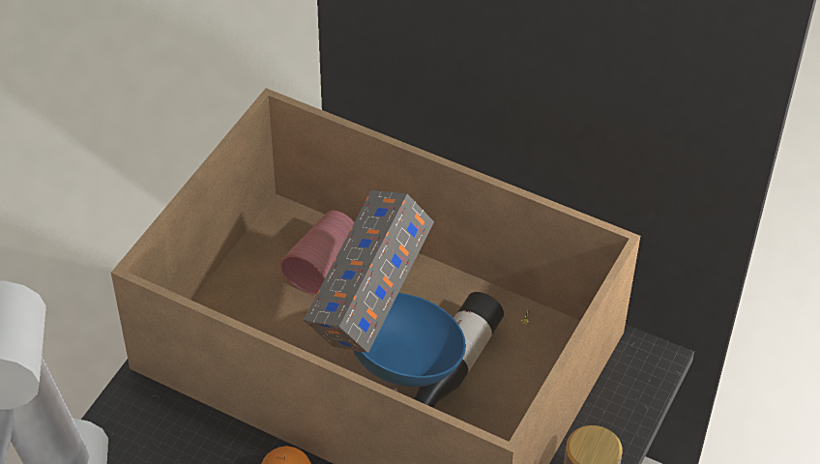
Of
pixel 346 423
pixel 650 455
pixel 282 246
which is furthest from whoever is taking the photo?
pixel 650 455

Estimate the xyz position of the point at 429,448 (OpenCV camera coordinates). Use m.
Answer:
(0.026, 0.279, 2.196)

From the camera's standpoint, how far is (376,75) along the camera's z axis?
2.712m

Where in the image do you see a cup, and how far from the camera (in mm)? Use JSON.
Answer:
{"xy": [316, 252], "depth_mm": 2494}

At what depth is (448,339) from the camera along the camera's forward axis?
2.399 metres

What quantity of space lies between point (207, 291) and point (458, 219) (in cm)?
39.2

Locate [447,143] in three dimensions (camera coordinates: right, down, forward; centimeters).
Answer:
(6.0, -14.3, 274.7)

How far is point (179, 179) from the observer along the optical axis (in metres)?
3.529

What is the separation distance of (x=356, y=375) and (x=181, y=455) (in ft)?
1.084

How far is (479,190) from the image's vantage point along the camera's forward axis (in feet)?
7.938

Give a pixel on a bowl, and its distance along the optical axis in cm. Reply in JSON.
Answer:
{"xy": [415, 344], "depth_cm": 241.0}

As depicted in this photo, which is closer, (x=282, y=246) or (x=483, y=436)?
(x=483, y=436)

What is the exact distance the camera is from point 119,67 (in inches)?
147.35

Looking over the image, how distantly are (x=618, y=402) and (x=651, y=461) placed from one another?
706mm

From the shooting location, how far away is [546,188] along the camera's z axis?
270.8 centimetres

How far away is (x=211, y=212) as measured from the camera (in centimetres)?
247.6

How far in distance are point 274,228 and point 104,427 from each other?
0.427 metres

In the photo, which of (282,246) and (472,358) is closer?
(472,358)

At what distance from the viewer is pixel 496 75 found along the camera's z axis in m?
2.582
